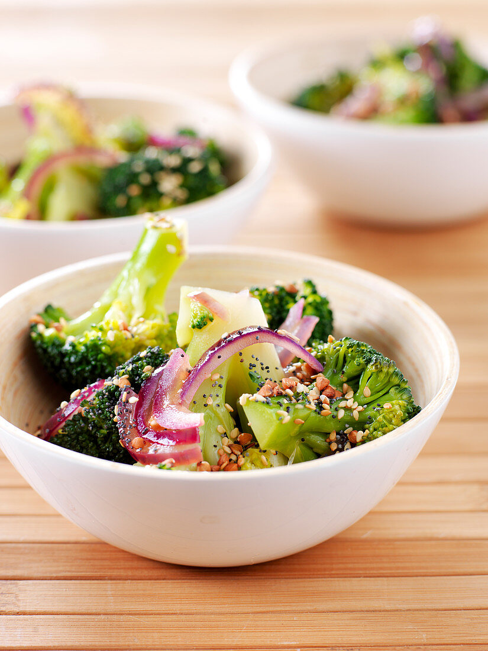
<question>Please tell me how long the broccoli stem at x=140, y=279 is. I need it in inches.</question>
<answer>2.1 inches</answer>
<question>The length of the green vegetable piece at x=116, y=312 is what? I need it in inches.</question>
<answer>2.7 inches</answer>
<question>How long is the broccoli salad at x=210, y=372, measured along its longest visible side? I need it in inches.</question>
<answer>4.7 inches</answer>
